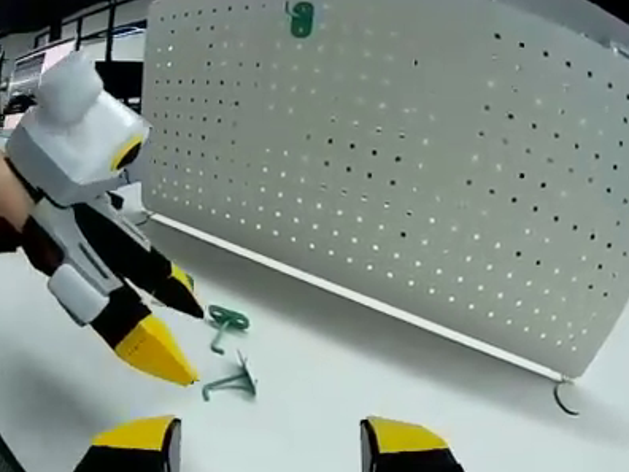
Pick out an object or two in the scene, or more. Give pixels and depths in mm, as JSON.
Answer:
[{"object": "upright pegboard", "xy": [420, 159], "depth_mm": 327}]

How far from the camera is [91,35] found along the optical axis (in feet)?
12.449

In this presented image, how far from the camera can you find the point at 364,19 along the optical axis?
297 millimetres

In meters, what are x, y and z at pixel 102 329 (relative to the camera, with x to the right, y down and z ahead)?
(-0.112, 0.049, 0.149)

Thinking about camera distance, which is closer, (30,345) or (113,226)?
(113,226)

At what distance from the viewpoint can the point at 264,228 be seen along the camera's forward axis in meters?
0.435

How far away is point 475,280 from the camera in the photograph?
339mm

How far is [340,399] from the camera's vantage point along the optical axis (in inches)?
10.46

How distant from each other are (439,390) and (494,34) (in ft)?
1.150

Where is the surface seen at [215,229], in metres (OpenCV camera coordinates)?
(-0.143, -0.010, 0.473)

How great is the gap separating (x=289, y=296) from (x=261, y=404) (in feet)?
0.533

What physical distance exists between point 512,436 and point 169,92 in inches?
23.53

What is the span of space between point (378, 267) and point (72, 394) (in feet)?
1.119

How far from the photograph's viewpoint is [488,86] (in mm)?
273

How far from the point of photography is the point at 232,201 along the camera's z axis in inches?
17.41

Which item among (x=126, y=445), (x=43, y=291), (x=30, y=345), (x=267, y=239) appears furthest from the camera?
(x=267, y=239)

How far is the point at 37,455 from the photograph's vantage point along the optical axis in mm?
139

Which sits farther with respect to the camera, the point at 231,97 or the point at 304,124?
the point at 231,97
